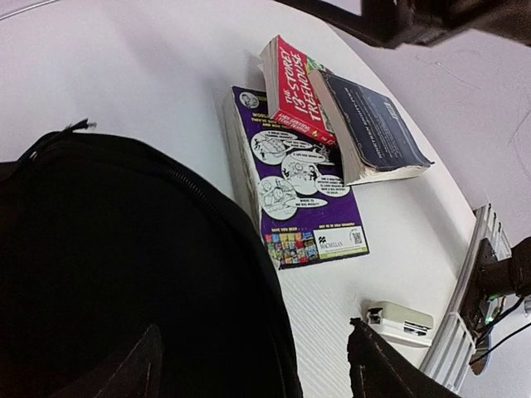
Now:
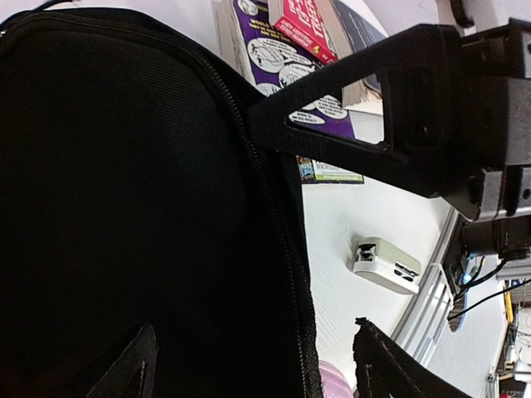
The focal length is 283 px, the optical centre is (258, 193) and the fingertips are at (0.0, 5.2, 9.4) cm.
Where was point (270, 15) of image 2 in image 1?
[268, 109]
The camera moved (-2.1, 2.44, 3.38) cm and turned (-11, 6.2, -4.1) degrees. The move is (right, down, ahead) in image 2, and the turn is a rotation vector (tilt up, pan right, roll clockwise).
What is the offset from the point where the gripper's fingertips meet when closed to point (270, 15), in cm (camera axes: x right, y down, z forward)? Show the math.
In image 1: (268, 109)
Lens distortion: too large to triangulate
Estimated depth ≈ 22.3 cm
Right of the camera ≈ 1.1 cm
Down from the camera ≈ -16.3 cm
Offset = (right, down, depth) − fingertips = (1.1, -16.3, 22.3) − (0.0, 5.2, 9.4) = (1.1, -21.5, 12.9) cm
If I closed now, would that point be between the fingertips? no
